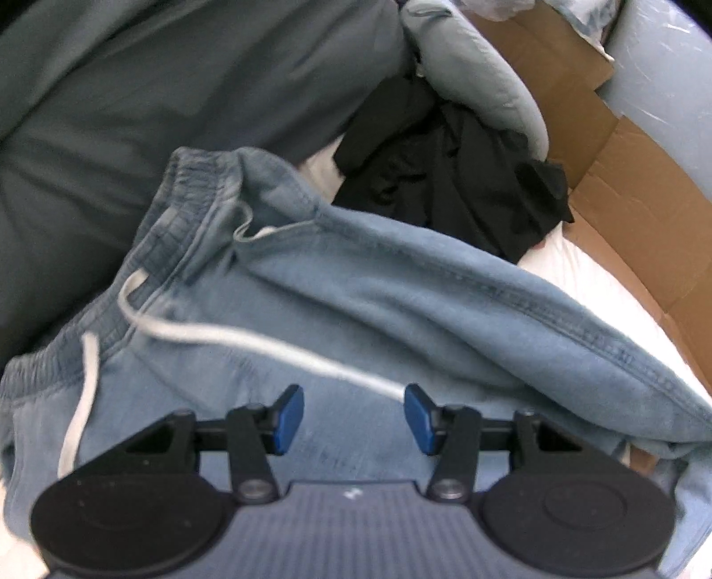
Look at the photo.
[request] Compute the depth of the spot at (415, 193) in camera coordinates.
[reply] 11.5 inches
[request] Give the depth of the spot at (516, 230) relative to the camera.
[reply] 11.2 inches
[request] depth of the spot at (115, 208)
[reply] 8.2 inches
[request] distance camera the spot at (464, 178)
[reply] 11.0 inches
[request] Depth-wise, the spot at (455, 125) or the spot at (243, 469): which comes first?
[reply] the spot at (243, 469)
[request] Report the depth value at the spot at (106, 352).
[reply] 7.9 inches
